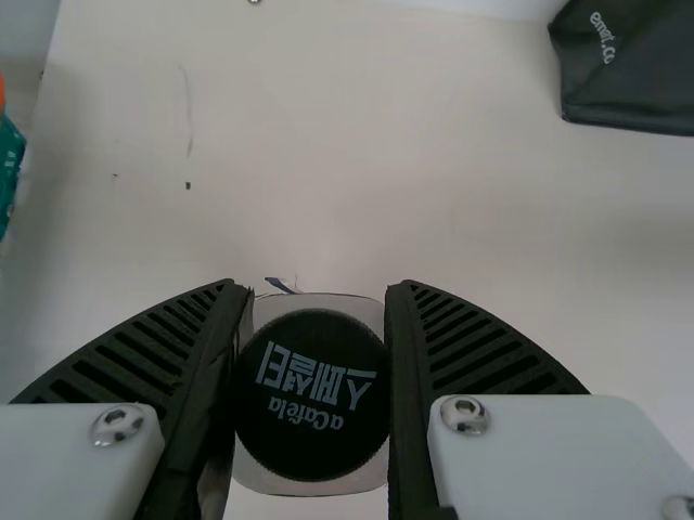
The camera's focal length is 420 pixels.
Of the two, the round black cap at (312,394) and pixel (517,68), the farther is pixel (517,68).
